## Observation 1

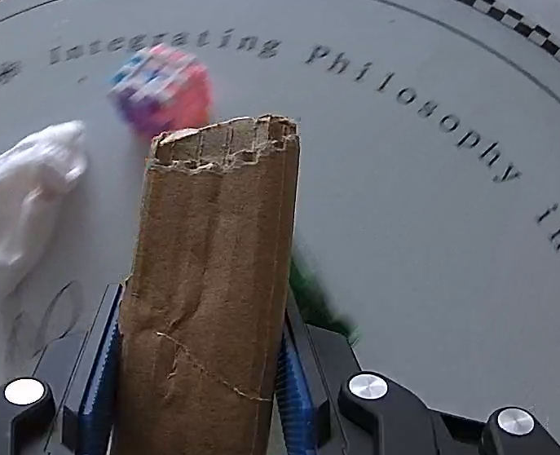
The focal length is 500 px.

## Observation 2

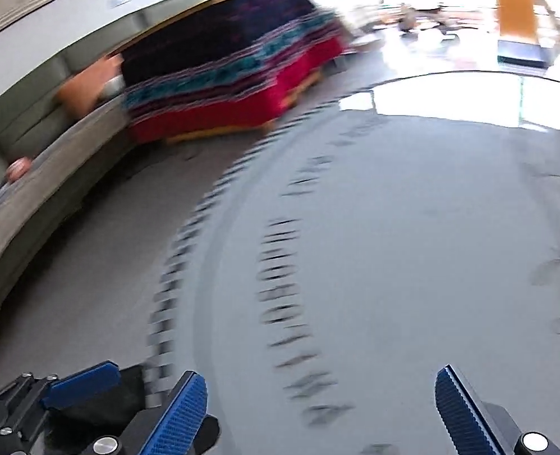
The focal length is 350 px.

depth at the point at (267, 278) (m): 0.280
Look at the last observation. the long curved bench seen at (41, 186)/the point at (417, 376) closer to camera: point at (417, 376)
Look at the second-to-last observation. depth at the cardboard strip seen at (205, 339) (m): 0.093
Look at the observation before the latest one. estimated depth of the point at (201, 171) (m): 0.102
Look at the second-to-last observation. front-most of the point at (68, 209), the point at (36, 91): point at (68, 209)
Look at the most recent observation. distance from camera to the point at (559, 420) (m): 0.122
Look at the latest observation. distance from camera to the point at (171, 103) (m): 1.523
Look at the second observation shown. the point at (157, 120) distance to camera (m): 1.611
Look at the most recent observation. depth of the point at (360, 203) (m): 0.313
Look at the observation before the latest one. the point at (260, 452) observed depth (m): 0.088
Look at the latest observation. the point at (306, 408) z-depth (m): 0.188
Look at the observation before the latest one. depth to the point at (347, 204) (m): 0.251
